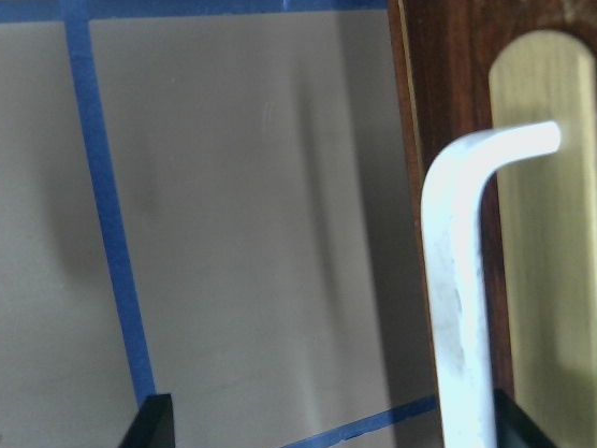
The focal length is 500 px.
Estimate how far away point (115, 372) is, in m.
0.242
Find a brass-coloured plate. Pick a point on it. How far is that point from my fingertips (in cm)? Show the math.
Where the fingertips would meet: pixel (320, 403), depth: about 16.0 cm
Brass-coloured plate: pixel (542, 77), depth: about 14.5 cm
Forward = object depth - fingertip depth = 14.5 - 16.0 = -1.5 cm
Right of the fingertips: about 6.4 cm
Down from the fingertips: about -10.0 cm
Total distance = sqrt(forward^2 + right^2 + down^2) = sqrt((-1.5)^2 + 6.4^2 + (-10.0)^2) = 12.0 cm
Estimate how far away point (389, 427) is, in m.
0.302
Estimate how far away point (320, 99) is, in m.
0.265
